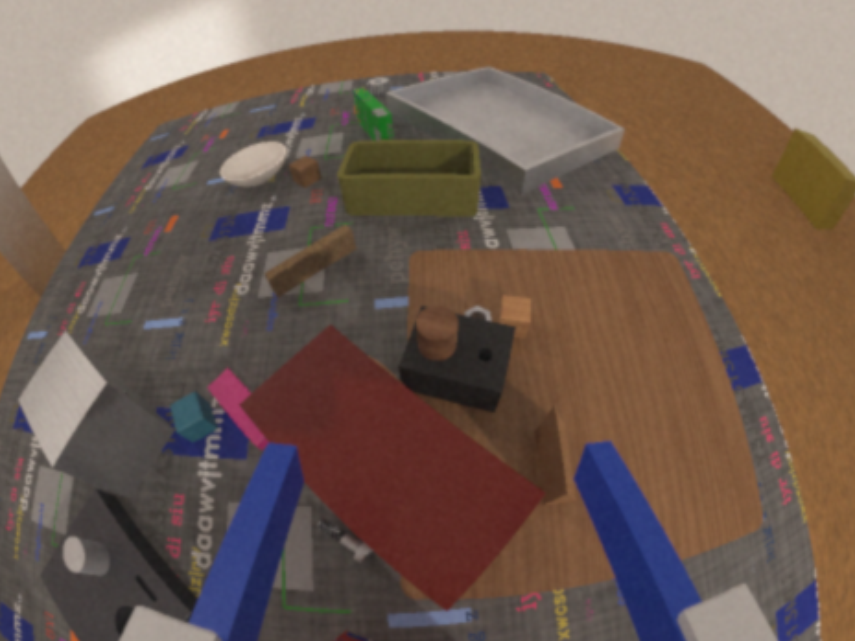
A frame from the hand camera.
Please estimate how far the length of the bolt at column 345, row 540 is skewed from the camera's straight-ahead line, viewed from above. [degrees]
59
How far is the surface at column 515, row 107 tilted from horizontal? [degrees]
0
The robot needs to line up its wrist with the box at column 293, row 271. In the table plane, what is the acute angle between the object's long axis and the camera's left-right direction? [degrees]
41
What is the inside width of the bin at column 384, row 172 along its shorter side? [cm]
6.1
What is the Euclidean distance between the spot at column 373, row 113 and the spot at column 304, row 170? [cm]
11.3
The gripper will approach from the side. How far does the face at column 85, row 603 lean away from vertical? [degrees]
90
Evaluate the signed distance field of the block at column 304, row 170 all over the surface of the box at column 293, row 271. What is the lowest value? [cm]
11.9
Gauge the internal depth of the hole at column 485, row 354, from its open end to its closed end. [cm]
1.6
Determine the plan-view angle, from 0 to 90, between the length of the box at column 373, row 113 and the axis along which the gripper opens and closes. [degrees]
66
